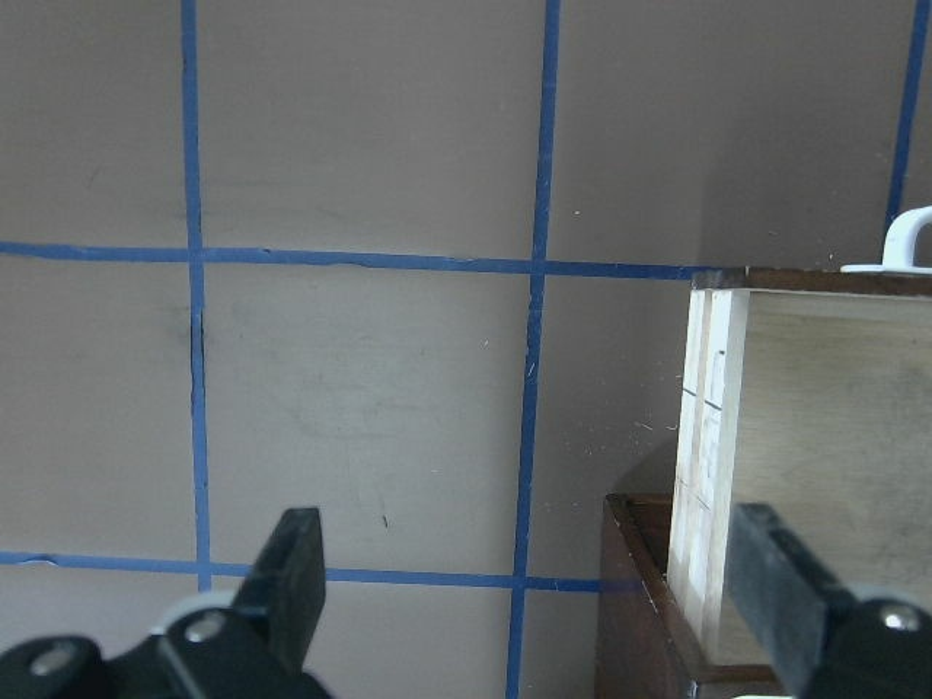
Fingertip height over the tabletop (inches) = 12.8
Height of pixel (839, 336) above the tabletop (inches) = 4.6
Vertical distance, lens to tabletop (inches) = 18.8
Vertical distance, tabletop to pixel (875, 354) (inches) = 4.7
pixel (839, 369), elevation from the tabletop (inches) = 4.7
